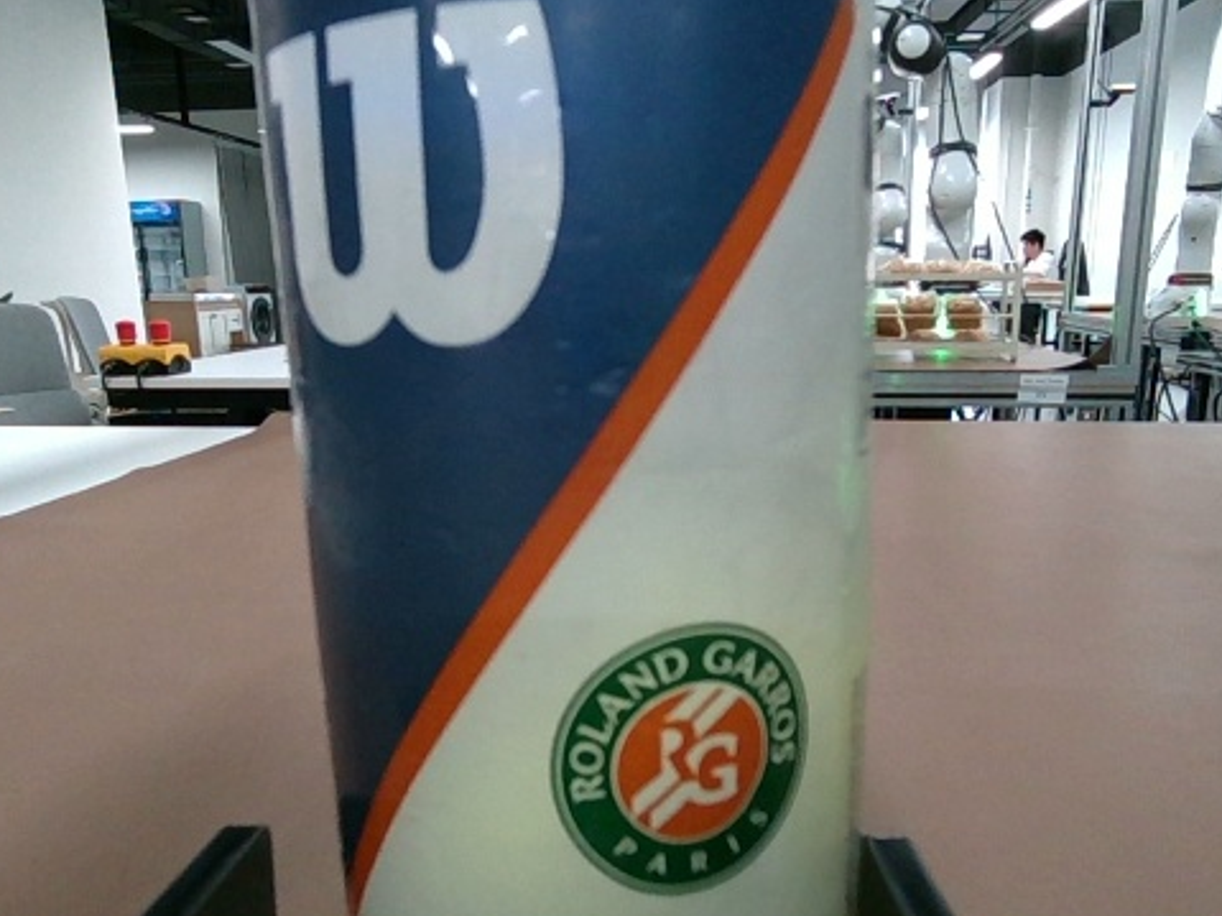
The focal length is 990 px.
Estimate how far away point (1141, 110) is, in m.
1.75
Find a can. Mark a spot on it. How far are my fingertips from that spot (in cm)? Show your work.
Where the fingertips would meet: pixel (565, 890), depth ≈ 16.4 cm
Can: pixel (565, 121), depth ≈ 9.3 cm
Forward = object depth - fingertip depth = 9.3 - 16.4 = -7.1 cm
Right of the fingertips ≈ 0.4 cm
Down from the fingertips ≈ -9.9 cm
Straight-line distance = sqrt(forward^2 + right^2 + down^2) = sqrt((-7.1)^2 + 0.4^2 + (-9.9)^2) = 12.2 cm
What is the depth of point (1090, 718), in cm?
38.0
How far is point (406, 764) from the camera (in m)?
0.12
